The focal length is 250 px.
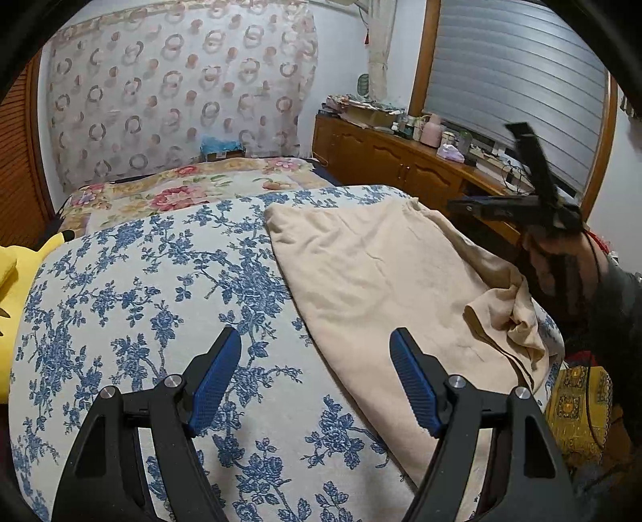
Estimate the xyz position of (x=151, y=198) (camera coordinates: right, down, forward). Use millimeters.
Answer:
(-714, -317, 889)

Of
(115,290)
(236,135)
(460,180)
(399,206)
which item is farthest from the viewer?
(236,135)

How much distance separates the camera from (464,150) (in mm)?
1259

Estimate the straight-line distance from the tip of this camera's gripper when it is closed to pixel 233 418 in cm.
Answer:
8.2

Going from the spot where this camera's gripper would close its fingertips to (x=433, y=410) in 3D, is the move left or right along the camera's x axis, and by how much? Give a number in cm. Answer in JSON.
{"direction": "right", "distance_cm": 3.8}

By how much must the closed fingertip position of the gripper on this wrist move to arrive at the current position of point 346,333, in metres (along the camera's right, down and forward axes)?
(0.027, 0.017, 0.071)

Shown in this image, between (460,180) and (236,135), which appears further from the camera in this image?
(236,135)

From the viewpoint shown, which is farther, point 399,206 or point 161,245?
point 399,206

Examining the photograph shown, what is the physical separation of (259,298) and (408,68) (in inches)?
85.73

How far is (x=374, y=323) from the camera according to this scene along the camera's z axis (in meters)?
0.214

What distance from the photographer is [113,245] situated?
242 mm

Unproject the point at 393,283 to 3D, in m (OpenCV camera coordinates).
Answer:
(0.086, 0.013, 0.260)

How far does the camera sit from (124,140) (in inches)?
49.76

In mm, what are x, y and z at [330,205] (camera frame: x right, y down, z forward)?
(25, -102, 379)

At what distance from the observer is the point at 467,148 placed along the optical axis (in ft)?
4.107

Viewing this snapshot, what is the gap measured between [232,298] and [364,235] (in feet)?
0.618

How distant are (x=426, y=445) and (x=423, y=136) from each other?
1.822 metres

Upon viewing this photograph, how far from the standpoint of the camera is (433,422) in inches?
2.39

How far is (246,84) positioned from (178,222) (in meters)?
1.878

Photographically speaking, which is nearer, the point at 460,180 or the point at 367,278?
the point at 367,278

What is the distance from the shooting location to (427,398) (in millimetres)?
70

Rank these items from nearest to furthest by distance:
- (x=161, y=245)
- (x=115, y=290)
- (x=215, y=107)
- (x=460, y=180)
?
(x=115, y=290), (x=161, y=245), (x=460, y=180), (x=215, y=107)

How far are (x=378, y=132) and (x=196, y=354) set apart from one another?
5.770ft

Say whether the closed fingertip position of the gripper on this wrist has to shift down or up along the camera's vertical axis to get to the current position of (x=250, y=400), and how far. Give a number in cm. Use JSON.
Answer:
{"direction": "down", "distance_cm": 5.3}

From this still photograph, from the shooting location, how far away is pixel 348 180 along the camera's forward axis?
187.1 centimetres

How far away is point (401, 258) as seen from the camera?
11.68 inches

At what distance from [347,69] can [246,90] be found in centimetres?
99.1
